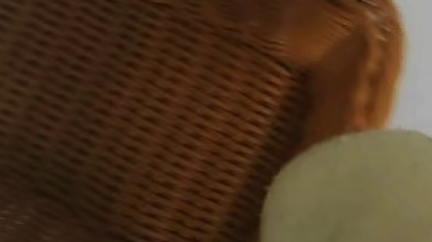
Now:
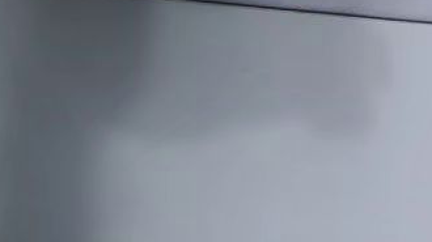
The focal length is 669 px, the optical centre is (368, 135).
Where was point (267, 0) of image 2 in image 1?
out of view
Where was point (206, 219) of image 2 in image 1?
out of view
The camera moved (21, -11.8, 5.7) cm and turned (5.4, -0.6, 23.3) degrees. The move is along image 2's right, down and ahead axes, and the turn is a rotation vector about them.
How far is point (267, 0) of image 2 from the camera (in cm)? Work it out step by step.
Match in image 1: out of view, so can't triangulate
Depth by eye ≈ 28.2 cm
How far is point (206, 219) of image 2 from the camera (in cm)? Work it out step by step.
Match in image 1: out of view, so can't triangulate
Depth by eye ≈ 28.1 cm
